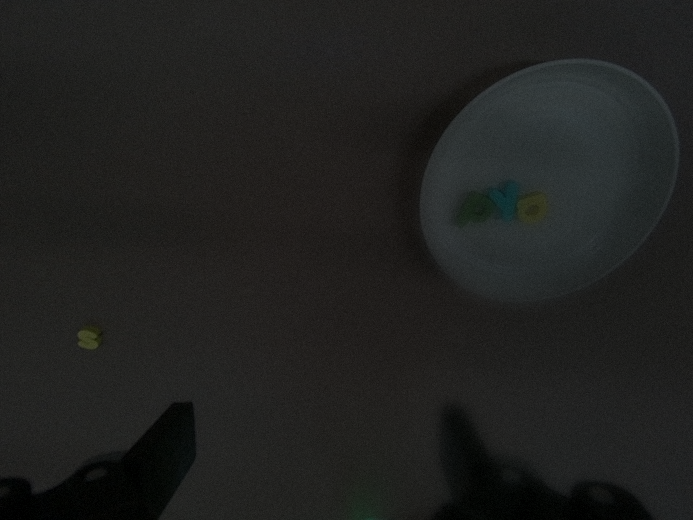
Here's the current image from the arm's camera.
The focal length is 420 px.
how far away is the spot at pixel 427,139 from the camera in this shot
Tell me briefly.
Somewhere near 0.332 m.
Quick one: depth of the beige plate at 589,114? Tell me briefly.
Somewhere near 0.314 m.
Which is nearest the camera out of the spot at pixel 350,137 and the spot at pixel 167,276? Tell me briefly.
Looks like the spot at pixel 350,137.
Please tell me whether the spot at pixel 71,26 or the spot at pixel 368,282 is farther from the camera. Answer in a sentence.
The spot at pixel 368,282 is the more distant one.
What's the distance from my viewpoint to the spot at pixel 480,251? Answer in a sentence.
Its depth is about 0.373 m.
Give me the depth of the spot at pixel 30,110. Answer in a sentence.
The spot at pixel 30,110 sits about 0.321 m away.
